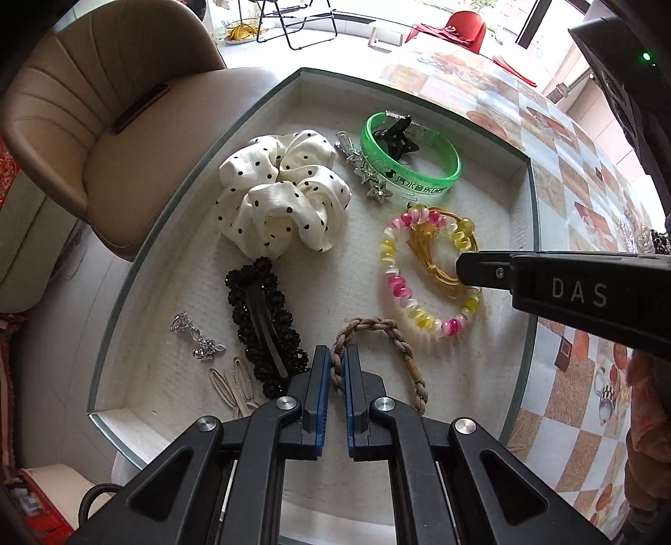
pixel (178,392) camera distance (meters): 0.12
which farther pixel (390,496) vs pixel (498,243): pixel (498,243)
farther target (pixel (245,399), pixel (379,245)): pixel (379,245)
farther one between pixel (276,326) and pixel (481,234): pixel (481,234)
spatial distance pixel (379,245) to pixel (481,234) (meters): 0.08
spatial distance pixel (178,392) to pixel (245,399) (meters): 0.04
